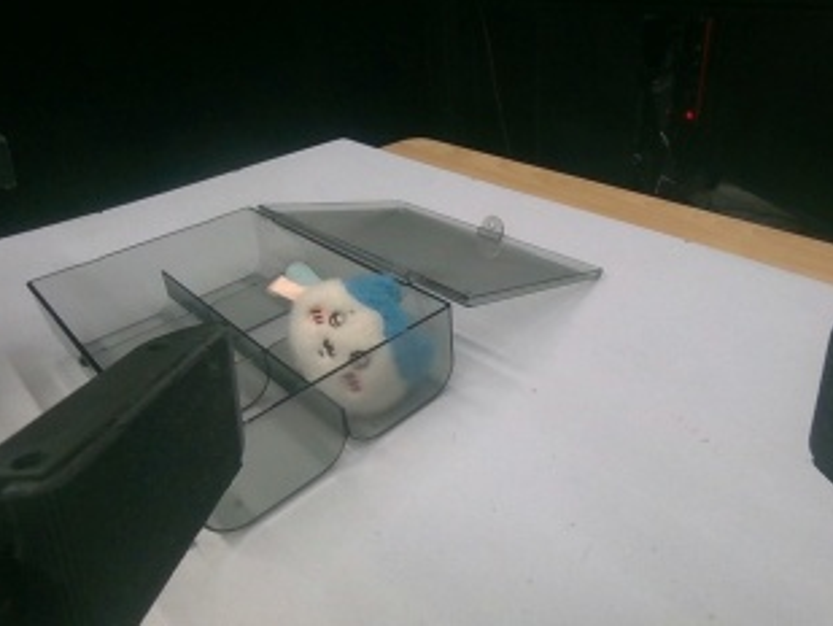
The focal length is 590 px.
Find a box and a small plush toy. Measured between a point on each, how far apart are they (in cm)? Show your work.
Box: pixel (478, 265), depth: about 36.8 cm
Small plush toy: pixel (349, 314), depth: about 25.2 cm
Offset in the image plane: about 6.6 cm
Depth offset = 36.8 - 25.2 = 11.6 cm
Distance = sqrt(offset in the image plane^2 + depth offset^2) = sqrt(6.6^2 + 11.6^2) = 13.3 cm
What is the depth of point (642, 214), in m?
0.474
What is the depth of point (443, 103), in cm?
145.7
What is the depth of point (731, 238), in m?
0.424
